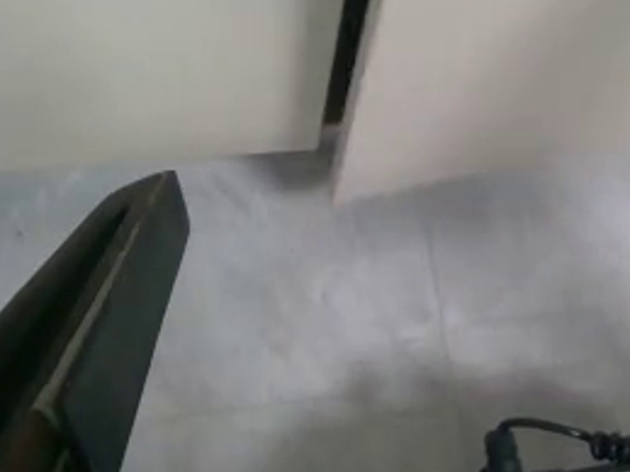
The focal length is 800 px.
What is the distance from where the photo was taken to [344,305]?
0.819 metres

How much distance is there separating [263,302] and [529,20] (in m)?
0.393

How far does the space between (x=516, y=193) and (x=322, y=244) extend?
230 mm

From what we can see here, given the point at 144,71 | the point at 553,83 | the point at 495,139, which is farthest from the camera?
the point at 495,139

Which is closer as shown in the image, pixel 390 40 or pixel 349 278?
pixel 390 40

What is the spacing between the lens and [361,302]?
82.1 cm

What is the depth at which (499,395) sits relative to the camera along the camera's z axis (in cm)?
79.5

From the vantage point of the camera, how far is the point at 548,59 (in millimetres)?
641

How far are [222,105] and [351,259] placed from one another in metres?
0.248

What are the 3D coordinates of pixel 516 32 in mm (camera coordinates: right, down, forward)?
(157, -156, 591)

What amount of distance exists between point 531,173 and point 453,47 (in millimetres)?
324

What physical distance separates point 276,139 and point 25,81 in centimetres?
22.4

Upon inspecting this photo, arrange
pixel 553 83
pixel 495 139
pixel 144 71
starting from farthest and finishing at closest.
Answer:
pixel 495 139 > pixel 553 83 > pixel 144 71

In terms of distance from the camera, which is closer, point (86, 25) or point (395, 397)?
point (86, 25)

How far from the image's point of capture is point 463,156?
2.643 ft

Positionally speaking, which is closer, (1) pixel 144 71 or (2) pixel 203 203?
(1) pixel 144 71

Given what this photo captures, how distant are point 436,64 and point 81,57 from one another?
261mm

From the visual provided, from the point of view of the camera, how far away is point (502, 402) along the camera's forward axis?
2.602ft

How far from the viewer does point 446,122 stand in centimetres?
72.2

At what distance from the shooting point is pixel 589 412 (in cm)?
79.3

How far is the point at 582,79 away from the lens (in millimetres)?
685

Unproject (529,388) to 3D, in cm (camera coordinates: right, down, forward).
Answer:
(22.5, 15.9, 79.9)

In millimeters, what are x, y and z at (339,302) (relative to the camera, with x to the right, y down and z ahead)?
(29, 69, 820)
